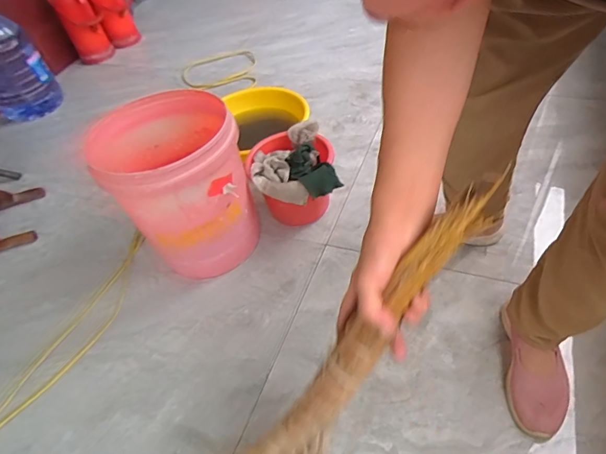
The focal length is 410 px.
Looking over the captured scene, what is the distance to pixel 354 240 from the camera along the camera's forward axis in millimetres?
1094

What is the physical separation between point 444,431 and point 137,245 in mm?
886

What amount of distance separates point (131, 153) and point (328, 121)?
0.731 m

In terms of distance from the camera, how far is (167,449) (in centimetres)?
79.8

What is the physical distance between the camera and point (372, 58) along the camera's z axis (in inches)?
71.10

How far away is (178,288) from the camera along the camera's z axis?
1.060 m

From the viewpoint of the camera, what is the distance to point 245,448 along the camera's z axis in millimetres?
781

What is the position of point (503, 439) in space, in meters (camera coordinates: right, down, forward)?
(0.364, 0.384, 0.729)

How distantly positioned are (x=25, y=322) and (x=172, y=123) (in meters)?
0.603

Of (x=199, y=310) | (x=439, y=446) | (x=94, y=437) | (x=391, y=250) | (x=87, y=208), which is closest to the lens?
(x=391, y=250)

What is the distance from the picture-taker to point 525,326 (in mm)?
732

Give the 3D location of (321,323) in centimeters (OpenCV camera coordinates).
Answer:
(4.3, 21.8, 93.1)

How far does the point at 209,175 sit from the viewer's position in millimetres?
863

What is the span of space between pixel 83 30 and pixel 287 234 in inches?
59.61

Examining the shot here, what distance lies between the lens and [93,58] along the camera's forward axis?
2.002m

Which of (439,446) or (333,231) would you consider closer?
(439,446)

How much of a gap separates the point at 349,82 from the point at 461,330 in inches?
45.82

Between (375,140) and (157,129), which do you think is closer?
(157,129)

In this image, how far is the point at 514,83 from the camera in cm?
58.2

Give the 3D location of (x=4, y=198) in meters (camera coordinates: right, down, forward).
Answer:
(-0.900, -0.088, 1.313)

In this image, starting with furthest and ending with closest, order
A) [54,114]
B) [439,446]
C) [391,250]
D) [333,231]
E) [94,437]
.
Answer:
[54,114] → [333,231] → [94,437] → [439,446] → [391,250]

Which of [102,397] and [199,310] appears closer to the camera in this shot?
[102,397]

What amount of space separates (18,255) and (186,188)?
69.3cm
